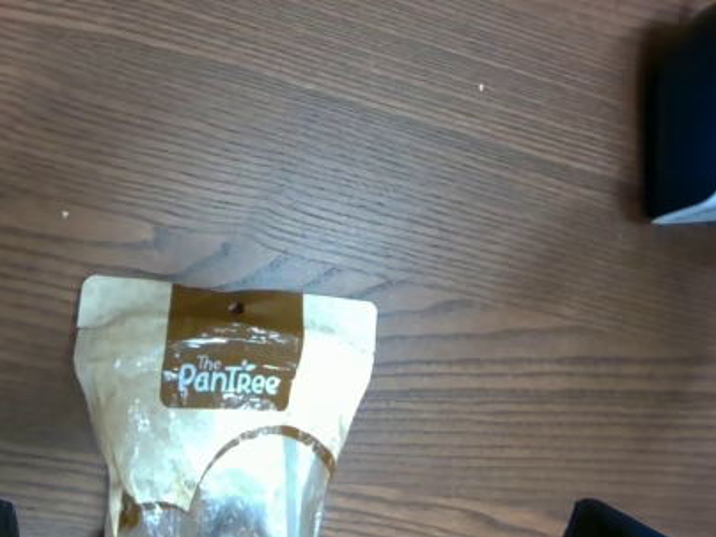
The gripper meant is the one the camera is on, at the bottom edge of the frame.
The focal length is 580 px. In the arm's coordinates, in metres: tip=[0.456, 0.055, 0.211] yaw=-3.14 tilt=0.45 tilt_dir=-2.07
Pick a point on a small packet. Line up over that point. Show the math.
Small packet: pixel (224, 374)
Spot straight below the gripper: (191, 364)
Offset right in the image: about 0.016 m
Offset up in the image: about -0.006 m
Image right, in the arm's axes = (cos(yaw), sin(yaw)) = (cos(-3.14), sin(-3.14)) = (-1.000, -0.002)
Image up, in the arm's axes = (-sin(yaw), cos(yaw)) = (0.002, -1.000)
Move = offset right * image right + offset up * image up = 0.016 * (-1.000, -0.002) + (-0.006) * (0.002, -1.000) = (-0.016, 0.006) m
Target = tip + move = (0.456, 0.055) + (-0.016, 0.006) = (0.440, 0.061) m
Distance to move = sqrt((-0.016)^2 + 0.006^2) = 0.017 m
Lined up before moving (within 0.02 m)? 0.017 < 0.02, so yes
